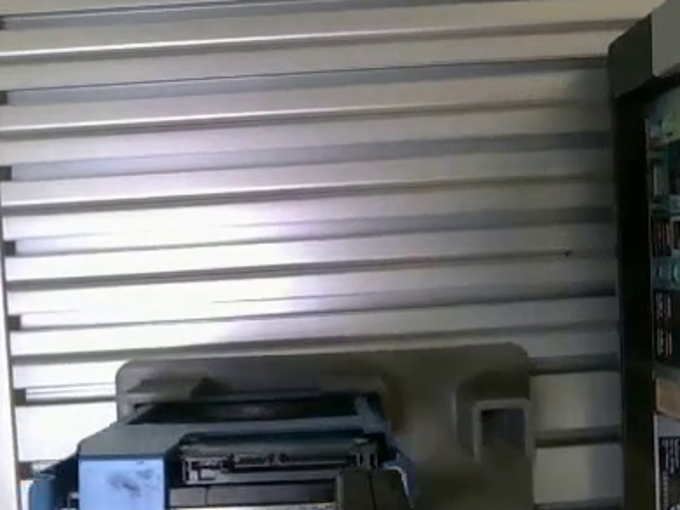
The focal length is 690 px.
[request] Camera-to-pixel [186, 134] range in cm?
[reply] 36.1
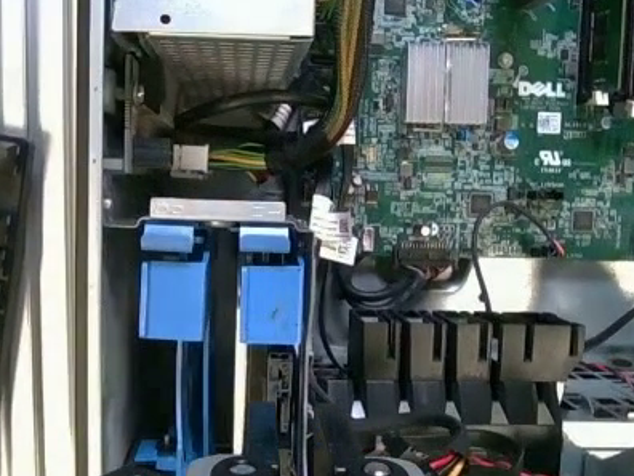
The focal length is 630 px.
[request] Camera-to-pixel [441, 212] range in cm?
[reply] 35.8
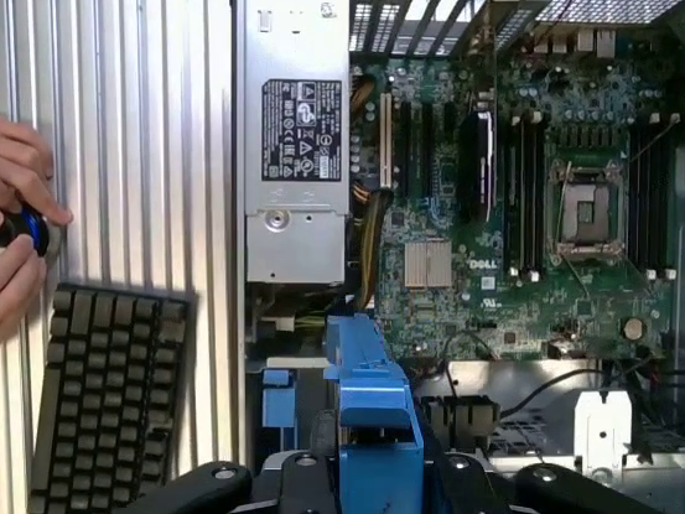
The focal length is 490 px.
[request] Camera-to-pixel [530, 94] range in cm?
[reply] 46.6
